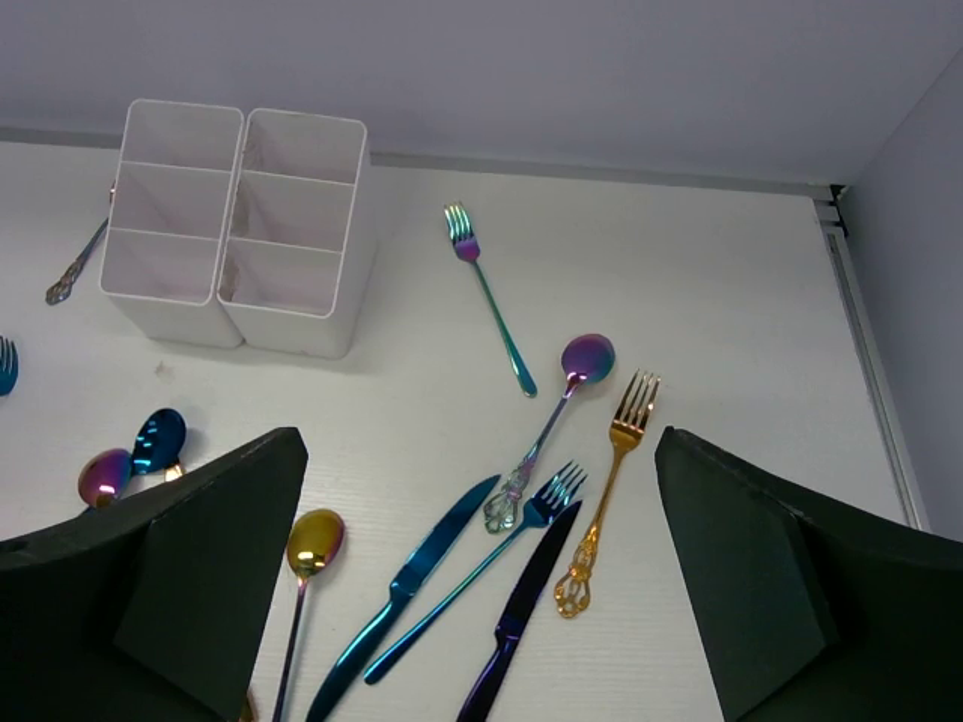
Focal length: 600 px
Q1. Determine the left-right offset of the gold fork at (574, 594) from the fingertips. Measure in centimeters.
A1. right: 7.0

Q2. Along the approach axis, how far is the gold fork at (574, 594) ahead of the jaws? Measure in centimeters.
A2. 7.0

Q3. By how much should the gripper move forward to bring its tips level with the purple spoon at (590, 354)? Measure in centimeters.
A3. 25.4

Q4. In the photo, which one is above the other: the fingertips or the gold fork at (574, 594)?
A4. the fingertips

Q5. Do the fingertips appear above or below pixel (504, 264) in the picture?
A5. below

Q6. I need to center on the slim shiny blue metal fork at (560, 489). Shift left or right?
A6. right

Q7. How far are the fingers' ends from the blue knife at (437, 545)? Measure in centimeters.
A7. 31.7

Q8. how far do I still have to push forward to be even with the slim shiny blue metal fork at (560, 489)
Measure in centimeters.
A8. 14.6

